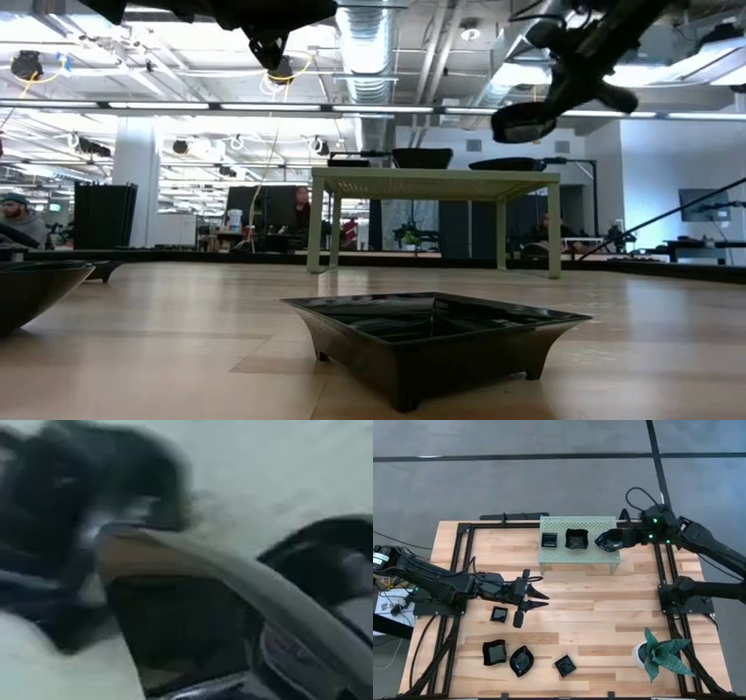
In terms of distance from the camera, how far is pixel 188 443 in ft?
0.95

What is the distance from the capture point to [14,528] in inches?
11.55

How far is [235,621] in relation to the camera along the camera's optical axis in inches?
4.44

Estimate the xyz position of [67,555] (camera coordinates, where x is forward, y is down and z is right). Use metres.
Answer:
(0.287, -0.002, -0.050)

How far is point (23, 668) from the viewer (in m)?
0.30

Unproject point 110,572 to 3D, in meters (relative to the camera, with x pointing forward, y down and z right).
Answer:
(0.131, 0.003, -0.014)

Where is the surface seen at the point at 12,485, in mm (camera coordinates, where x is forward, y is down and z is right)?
(294, -32, -73)

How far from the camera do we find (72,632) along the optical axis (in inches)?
9.53

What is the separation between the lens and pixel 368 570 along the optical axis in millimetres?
176

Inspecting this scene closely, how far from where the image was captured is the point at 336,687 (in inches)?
3.77

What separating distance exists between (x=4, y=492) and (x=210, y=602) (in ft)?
0.65

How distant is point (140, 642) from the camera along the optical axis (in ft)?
0.43

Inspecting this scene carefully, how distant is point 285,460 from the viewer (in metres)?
0.25

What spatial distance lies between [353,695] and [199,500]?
0.629 ft
